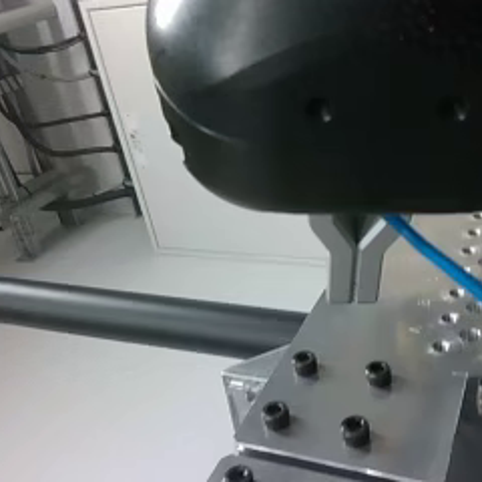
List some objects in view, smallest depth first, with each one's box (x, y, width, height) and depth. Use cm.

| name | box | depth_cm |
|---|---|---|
| black bolt | [341, 416, 29, 32] | 21.0 |
| gray metal plate | [237, 301, 229, 179] | 21.2 |
| black bolt | [261, 402, 30, 30] | 21.5 |
| black bolt | [366, 362, 26, 28] | 22.8 |
| black bolt | [293, 351, 24, 27] | 24.0 |
| white cabinet | [82, 2, 243, 261] | 173.5 |
| black tube | [42, 187, 93, 24] | 199.4 |

